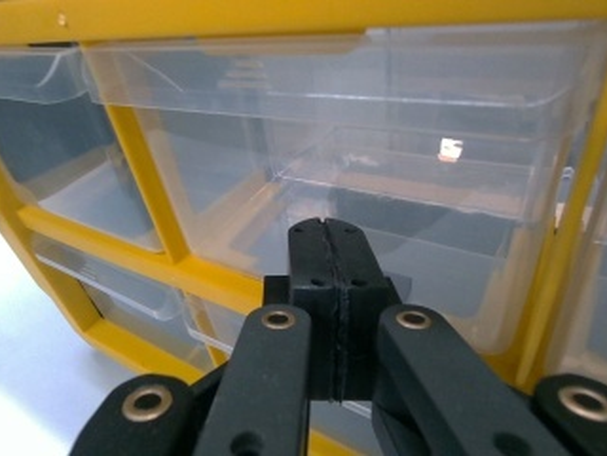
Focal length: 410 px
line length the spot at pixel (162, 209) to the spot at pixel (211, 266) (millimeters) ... 28
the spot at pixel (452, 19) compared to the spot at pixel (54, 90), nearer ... spot at pixel (452, 19)
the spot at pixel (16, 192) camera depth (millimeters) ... 208
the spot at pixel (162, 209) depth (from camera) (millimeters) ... 145
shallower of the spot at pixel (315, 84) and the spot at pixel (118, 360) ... spot at pixel (315, 84)
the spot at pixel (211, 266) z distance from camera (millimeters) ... 154
